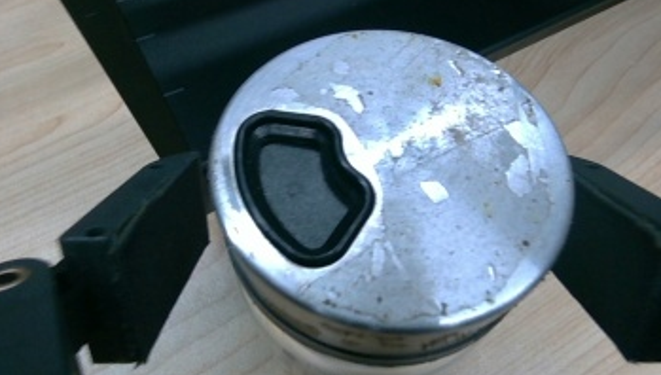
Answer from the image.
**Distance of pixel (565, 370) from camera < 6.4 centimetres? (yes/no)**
no

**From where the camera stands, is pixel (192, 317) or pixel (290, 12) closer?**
pixel (192, 317)

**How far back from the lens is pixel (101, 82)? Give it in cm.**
20.1 centimetres

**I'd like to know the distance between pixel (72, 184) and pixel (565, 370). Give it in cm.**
19.7 centimetres

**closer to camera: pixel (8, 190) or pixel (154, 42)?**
pixel (8, 190)

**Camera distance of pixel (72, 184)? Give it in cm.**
16.9 centimetres

